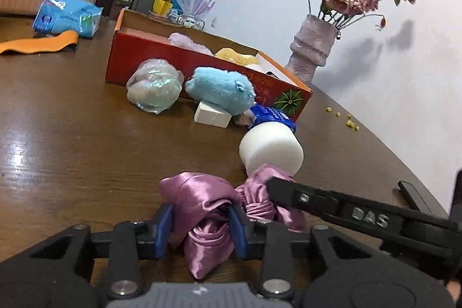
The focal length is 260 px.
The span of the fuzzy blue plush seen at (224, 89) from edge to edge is 46 millimetres.
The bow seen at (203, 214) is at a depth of 134 millimetres.
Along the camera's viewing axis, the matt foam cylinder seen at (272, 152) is 232 millimetres out.
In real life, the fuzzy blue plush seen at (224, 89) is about 85 millimetres long.
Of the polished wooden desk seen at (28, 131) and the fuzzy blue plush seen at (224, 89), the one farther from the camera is the fuzzy blue plush.
